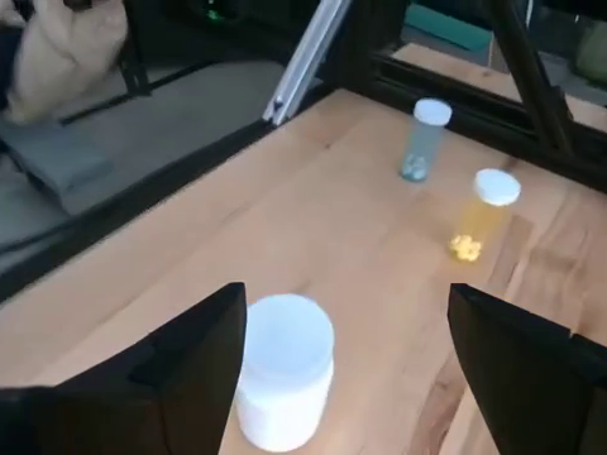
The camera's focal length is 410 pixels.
Operator: Ranking the spot at (240, 172) and the spot at (483, 214) by distance from the camera, which comes out farther? Answer in a sentence.
Robot: The spot at (240, 172) sits farther back.
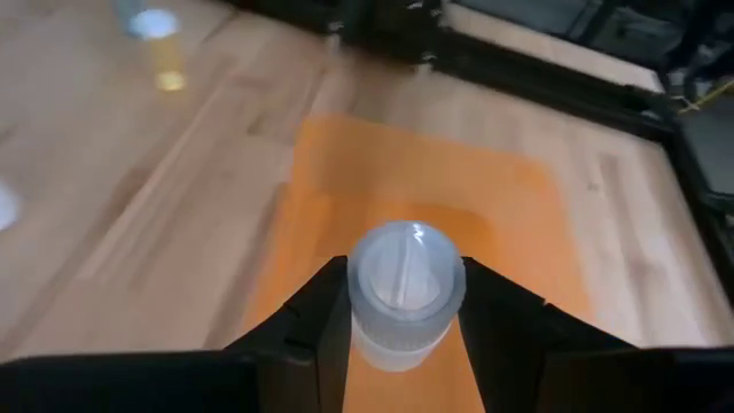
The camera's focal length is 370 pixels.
Operator: Ranking the spot at (645, 129) and the spot at (242, 324) by distance from the camera, which comes out farther? Answer in a sentence.
Robot: The spot at (645, 129) sits farther back.
